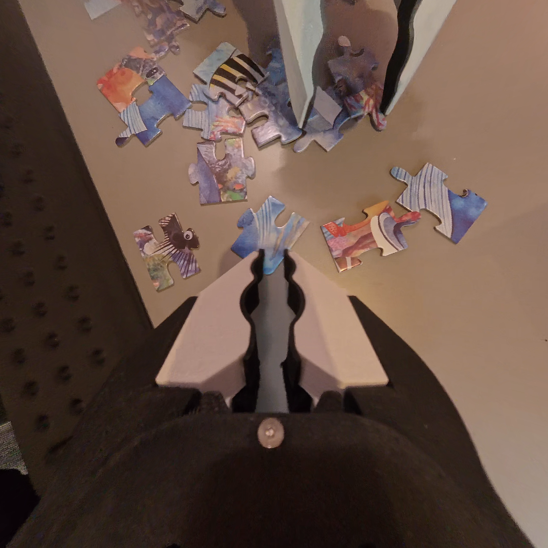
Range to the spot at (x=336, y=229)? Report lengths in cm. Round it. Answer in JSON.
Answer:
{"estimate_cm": 15}
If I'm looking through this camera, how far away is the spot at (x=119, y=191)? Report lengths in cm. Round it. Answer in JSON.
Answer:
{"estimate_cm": 17}
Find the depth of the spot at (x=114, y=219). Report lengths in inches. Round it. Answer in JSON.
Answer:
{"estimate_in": 7}
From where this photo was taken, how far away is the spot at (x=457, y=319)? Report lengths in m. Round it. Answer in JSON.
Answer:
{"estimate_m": 0.14}
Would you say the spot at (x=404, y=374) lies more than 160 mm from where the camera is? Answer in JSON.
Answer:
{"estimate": false}
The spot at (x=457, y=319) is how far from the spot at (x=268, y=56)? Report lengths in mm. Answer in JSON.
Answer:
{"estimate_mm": 225}
